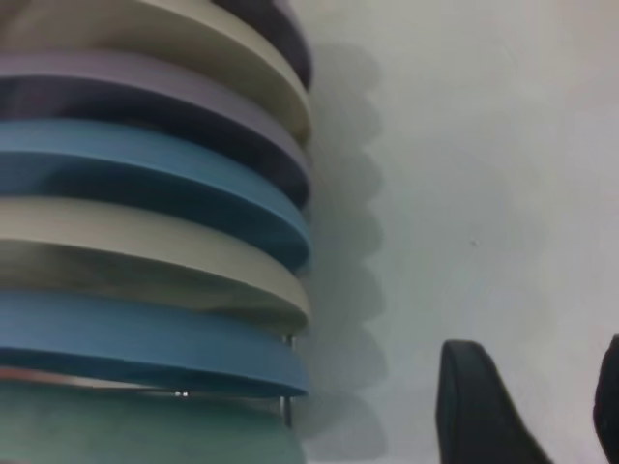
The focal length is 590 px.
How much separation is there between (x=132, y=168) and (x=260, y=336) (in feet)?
0.299

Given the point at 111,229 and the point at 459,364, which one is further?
the point at 111,229

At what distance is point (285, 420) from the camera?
13.88 inches

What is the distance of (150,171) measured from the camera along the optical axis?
0.790ft

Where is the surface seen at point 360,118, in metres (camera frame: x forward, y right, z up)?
(0.388, 0.037, 0.078)

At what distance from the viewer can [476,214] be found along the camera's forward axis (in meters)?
0.333

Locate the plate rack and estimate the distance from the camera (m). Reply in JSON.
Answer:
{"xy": [286, 405], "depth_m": 0.359}

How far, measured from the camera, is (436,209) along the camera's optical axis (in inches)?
13.62

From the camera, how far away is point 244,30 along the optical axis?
285mm

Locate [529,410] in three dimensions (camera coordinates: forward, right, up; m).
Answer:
(0.297, 0.112, -0.087)

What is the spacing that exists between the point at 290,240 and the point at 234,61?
0.301 feet

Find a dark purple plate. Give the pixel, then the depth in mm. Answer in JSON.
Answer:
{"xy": [290, 40], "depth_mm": 318}

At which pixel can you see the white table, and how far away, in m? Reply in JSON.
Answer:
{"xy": [484, 144], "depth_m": 0.340}

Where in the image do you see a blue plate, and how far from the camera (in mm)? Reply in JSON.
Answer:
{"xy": [144, 164], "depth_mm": 239}

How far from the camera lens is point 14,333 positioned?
21.2cm

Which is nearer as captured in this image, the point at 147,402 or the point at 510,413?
the point at 510,413

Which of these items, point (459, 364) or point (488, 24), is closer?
point (459, 364)

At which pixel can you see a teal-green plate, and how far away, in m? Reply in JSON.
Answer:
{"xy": [144, 425], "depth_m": 0.223}

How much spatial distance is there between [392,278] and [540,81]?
0.453 feet

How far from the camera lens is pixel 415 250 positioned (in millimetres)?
347

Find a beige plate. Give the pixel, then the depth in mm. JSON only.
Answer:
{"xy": [193, 40], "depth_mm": 271}

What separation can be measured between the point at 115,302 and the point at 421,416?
182 mm

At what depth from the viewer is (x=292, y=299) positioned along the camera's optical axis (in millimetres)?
284
